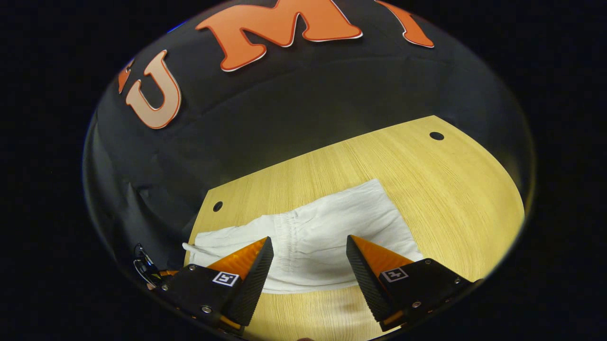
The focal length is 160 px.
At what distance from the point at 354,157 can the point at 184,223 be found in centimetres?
99.6

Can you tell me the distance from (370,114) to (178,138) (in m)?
0.682

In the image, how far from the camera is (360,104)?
1.309 feet

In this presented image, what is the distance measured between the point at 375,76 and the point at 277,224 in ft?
1.771

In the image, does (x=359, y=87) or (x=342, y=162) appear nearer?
(x=359, y=87)

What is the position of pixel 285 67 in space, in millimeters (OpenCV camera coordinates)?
(-47, -296, 279)

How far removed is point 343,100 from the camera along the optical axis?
38.5 cm

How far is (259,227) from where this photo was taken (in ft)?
1.257

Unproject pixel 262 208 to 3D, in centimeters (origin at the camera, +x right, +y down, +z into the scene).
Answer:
(-13.1, 12.1, 45.7)

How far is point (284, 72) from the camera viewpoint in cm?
29.3

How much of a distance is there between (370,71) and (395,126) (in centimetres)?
27.1

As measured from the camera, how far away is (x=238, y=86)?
0.303 metres

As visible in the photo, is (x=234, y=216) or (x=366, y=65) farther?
(x=234, y=216)

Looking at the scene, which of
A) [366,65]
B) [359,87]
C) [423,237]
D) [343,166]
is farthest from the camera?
[343,166]

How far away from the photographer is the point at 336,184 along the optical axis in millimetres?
424

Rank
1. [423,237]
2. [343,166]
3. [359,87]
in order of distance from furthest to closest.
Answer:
[343,166] > [359,87] > [423,237]

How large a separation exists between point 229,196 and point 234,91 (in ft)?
1.517

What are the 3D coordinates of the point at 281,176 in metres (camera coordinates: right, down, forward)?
(-0.081, 0.008, 0.545)

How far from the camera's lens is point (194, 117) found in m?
0.346

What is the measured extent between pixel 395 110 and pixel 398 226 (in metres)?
0.437

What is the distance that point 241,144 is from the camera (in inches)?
18.92

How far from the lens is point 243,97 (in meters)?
0.336

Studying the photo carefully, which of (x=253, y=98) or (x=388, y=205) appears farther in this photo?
(x=253, y=98)
